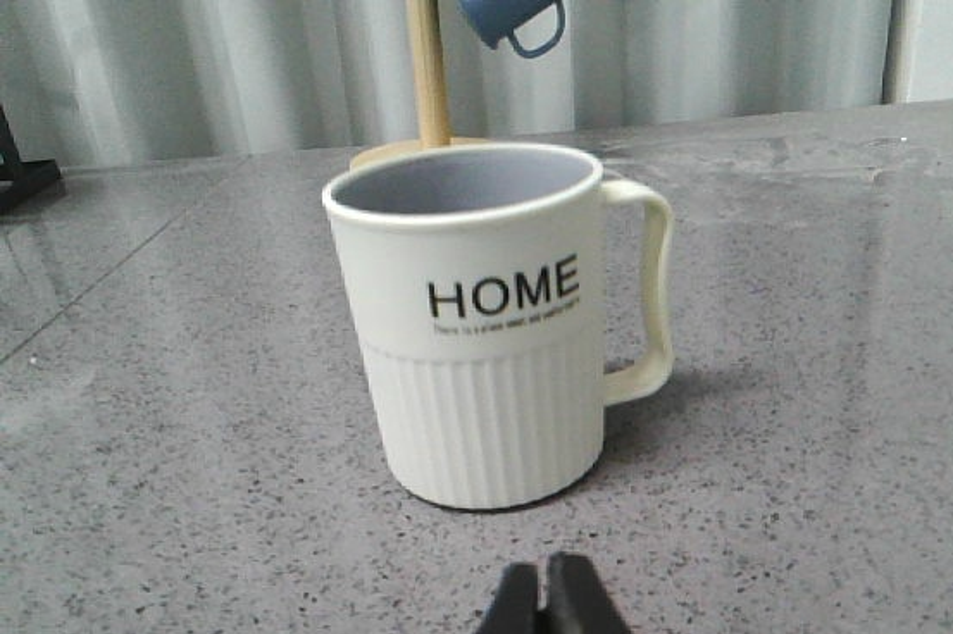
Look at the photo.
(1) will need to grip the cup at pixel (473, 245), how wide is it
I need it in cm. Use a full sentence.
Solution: The width of the cup at pixel (473, 245) is 10.6 centimeters.
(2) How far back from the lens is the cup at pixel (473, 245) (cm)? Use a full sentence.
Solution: The estimated depth of the cup at pixel (473, 245) from the camera is 22.3 centimeters.
